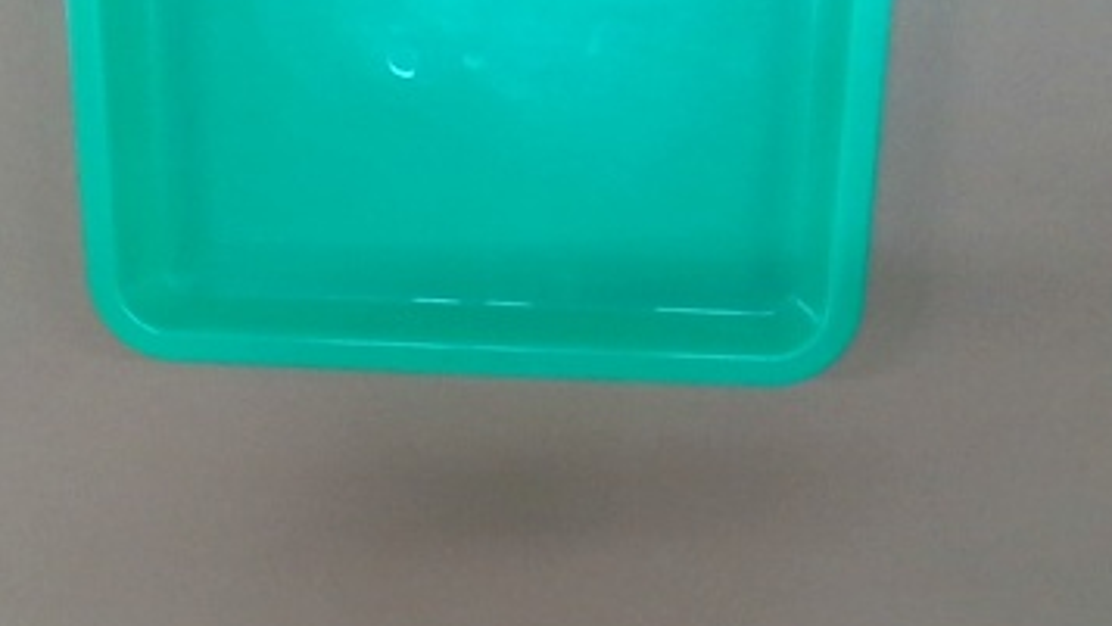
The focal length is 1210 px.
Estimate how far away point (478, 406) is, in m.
0.552
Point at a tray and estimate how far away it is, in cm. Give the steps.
Pixel: (478, 48)
Endpoints: (68, 36), (881, 50)
Size in the image = sqrt((881 - 68)^2 + (50 - 36)^2) = 813 px
Physical size ≈ 32.7 cm
Depth = focal length * physical size / size in the image = 1210 * 32.7 / 813 = 48.7 cm
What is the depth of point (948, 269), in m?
0.520
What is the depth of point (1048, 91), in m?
0.497
